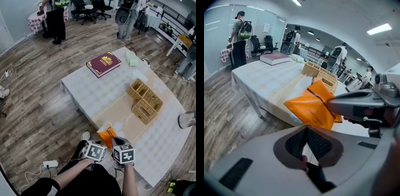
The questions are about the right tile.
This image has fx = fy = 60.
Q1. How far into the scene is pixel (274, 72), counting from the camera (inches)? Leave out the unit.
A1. 14.1

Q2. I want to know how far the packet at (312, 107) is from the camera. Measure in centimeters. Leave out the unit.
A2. 11.4

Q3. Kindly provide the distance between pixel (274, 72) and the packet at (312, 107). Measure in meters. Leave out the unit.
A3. 0.373

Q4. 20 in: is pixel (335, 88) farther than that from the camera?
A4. No.

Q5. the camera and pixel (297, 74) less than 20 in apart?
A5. Yes.

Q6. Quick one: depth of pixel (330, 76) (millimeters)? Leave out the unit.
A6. 402

